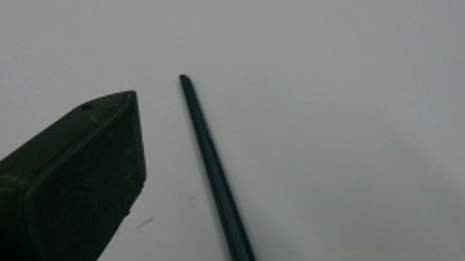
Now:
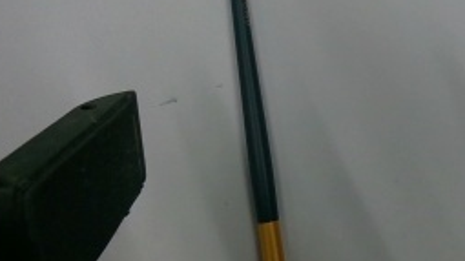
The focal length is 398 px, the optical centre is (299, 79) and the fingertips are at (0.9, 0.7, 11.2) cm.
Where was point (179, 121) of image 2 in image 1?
[158, 239]
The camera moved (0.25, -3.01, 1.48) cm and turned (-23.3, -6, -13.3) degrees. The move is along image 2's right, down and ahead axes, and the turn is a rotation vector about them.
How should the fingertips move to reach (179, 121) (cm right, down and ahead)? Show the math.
Same point in image 1: (158, 239)
Lens distortion: small
With the camera's turn undone = (158, 239) rotated by (23.3, 6, 13.3) degrees = (198, 40)
Parallax in y = 40 - 121 = -81 px
Pixels from centre = 40 - 79 = -39 px
Depth = (focal length * move down - pixels from centre * move ahead) / parallax = (398 * (-3.01) - (-39) * 1.48) / (-81) = (-1197.98 - (-57.72)) / (-81) = -1140.26 / (-81) = 14.1 cm
Right of the camera = (x - centre x) * depth / focal length = (179 - 299) * 14.1 / 398 = -4.3 cm
Down from the camera = (y - centre y) * depth / focal length = (121 - 79) * 14.1 / 398 = 1.5 cm
From the fingertips = (right, down, depth) - fingertips = (-4.3, 1.5, 14.1) - (0.9, 0.7, 11.2) = (-5.2, 0.8, 2.9) cm
Would the fingertips close on that exact spot? no
